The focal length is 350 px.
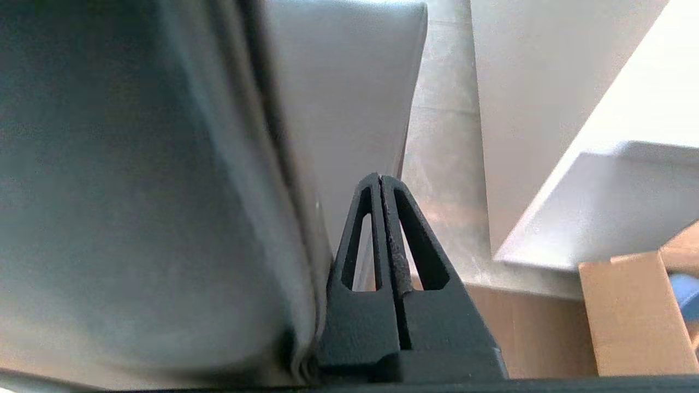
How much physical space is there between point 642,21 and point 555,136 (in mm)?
210

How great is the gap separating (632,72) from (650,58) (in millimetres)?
25

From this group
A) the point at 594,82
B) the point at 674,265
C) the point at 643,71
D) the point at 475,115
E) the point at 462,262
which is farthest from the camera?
the point at 475,115

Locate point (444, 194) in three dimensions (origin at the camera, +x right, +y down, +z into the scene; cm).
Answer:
(24.6, -1.1, 93.2)

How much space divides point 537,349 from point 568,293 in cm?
15.4

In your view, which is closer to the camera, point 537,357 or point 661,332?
point 661,332

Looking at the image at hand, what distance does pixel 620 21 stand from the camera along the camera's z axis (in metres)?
0.434

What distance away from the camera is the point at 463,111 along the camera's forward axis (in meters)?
1.124

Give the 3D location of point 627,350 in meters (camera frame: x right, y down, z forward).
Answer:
(0.434, 0.240, 0.549)

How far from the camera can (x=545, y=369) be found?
677 mm

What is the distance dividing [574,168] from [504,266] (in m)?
0.350

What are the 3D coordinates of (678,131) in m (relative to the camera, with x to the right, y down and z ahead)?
(0.381, -0.079, 0.406)

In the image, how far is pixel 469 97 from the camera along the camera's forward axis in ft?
3.813

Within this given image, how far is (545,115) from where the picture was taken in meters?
0.638

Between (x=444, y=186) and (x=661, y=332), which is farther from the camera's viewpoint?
(x=444, y=186)

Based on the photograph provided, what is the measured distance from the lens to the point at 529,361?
688 mm

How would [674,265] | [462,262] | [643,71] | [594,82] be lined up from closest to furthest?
[643,71] < [594,82] < [674,265] < [462,262]

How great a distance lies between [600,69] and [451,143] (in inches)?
22.74

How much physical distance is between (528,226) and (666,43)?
14.59 inches

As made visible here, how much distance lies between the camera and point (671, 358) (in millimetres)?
509

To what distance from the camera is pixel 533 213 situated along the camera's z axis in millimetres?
626

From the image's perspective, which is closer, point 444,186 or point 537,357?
point 537,357

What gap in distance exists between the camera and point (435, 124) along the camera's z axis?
3.585 feet
